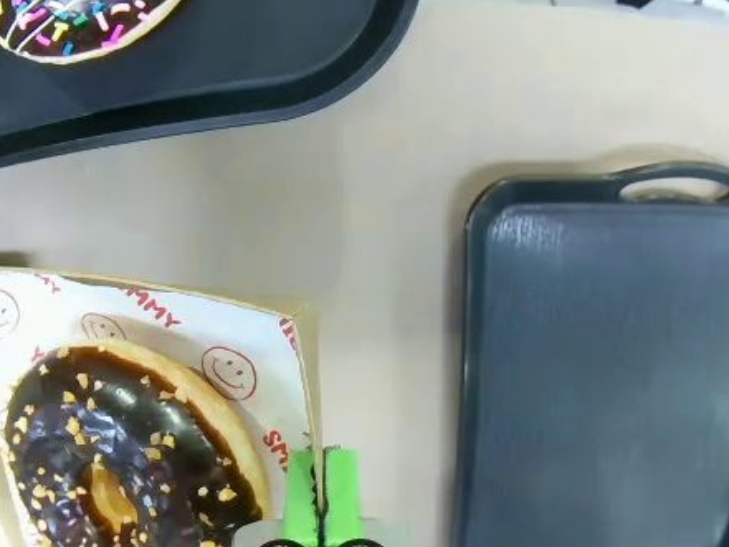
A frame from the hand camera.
What's the camera depth reading for the spot at pixel (207, 228)?
A. 27.2 inches B. 13.7 inches C. 9.7 inches D. 19.3 inches
Answer: B. 13.7 inches
What's the camera depth reading for the spot at pixel (402, 427)?
A. 23.5 inches B. 15.5 inches
Answer: B. 15.5 inches
What's the camera depth reading for the spot at pixel (620, 488)?
A. 27.9 inches B. 16.2 inches
Answer: B. 16.2 inches
